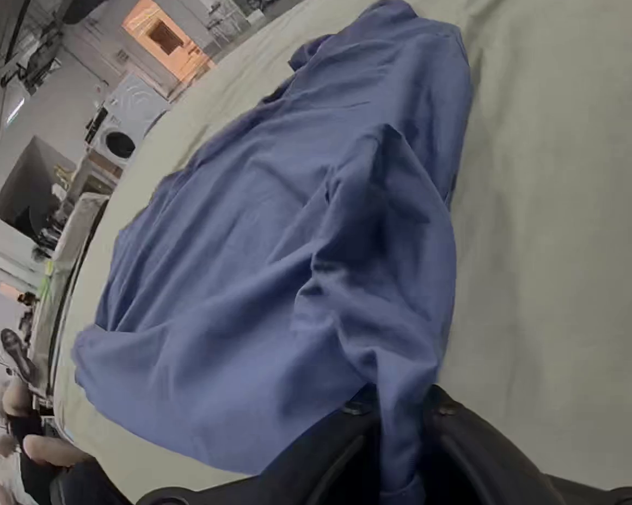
The camera is separated from pixel 458,66 by 17.2 centimeters.
A straight line from pixel 351,45 to pixel 458,66 would be 11.6 centimeters long.
The camera is separated from pixel 571,137 by 11.0 centimeters.
Of pixel 568,152 and pixel 351,45, the one in front from the camera's view is pixel 568,152.
Of pixel 521,416 and pixel 217,415, the more remote from the camera is pixel 217,415.
The estimated depth of pixel 572,274 from the camera is 9.0 centimeters.
